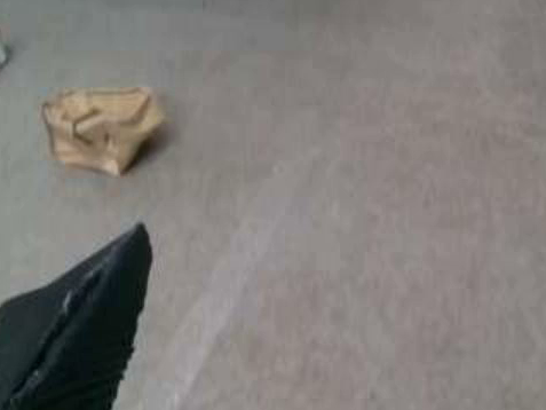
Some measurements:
Input: distance from the spot at pixel column 492, row 159 to the brown paper bag @ column 103, row 126, in cm? Roughly is fine. Format: JSON
Output: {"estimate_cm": 48}
Input: distance from the spot at pixel column 53, row 178 to the spot at pixel column 398, row 87, in cm? Roughly is fine. Format: JSON
Output: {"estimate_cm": 45}
Input: distance from the spot at pixel column 331, row 18 to the spot at pixel column 46, row 262, in cm? Roughly is fine. Format: JSON
Output: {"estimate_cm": 44}
Input: distance from the spot at pixel column 368, row 115 to the spot at pixel column 252, row 41, in cm? Roughly is fine. Format: JSON
Output: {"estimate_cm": 24}
Input: How far away from the viewer does the brown paper bag @ column 103, row 126 sit, in cm? Roughly is fine. Format: JSON
Output: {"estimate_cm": 75}
